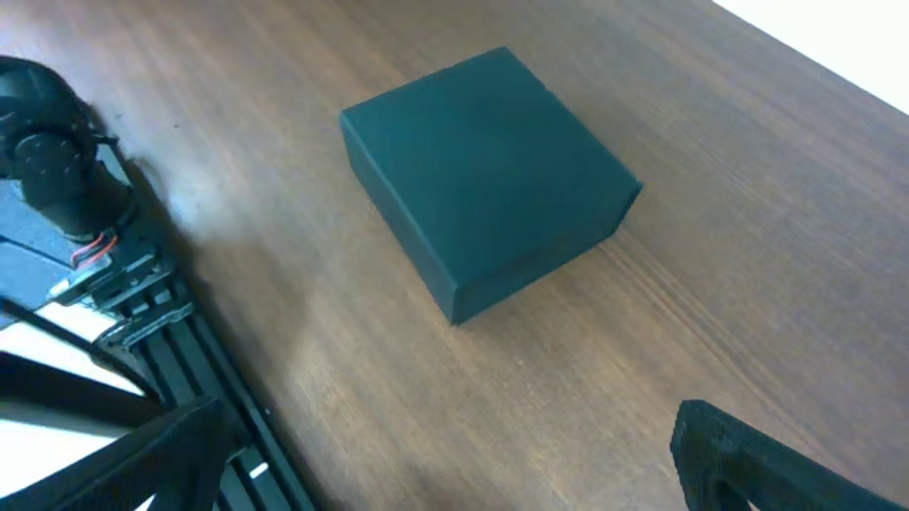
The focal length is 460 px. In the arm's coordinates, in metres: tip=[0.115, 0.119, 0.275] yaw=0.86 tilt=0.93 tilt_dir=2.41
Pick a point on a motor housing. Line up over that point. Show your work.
Motor housing: pixel (41, 128)
Spot straight below the gripper: (443, 484)
Offset right in the image ≈ -0.283 m
Offset up in the image ≈ 0.214 m
Image right, in the arm's axes = (cos(yaw), sin(yaw)) = (cos(0.86), sin(0.86)) = (0.652, 0.758)
Image up, in the arm's axes = (-sin(yaw), cos(yaw)) = (-0.758, 0.652)
Move = offset right × image right + offset up × image up = -0.283 × (0.652, 0.758) + 0.214 × (-0.758, 0.652) = (-0.347, -0.075) m
Goal = tip + move = (0.115, 0.119) + (-0.347, -0.075) = (-0.232, 0.044) m
Length of the move = √((-0.347)² + (-0.075)²) = 0.355 m
Lined up to begin with (within 0.02 m)? 0.355 ≥ 0.02, so no
